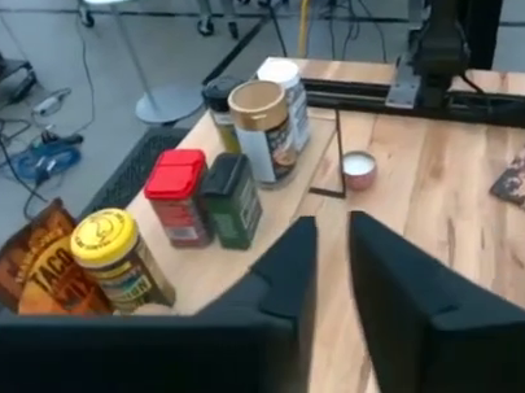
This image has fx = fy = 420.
Question: Imagine wiping the image blank with a sideways stroke beginning at the left border. Does the yellow-lidded jar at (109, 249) vanish ahead of the centre point?
Answer: Yes.

Question: Moving the yellow-lidded jar which way, right or left, would make it less off-centre in the picture?
Answer: Right.

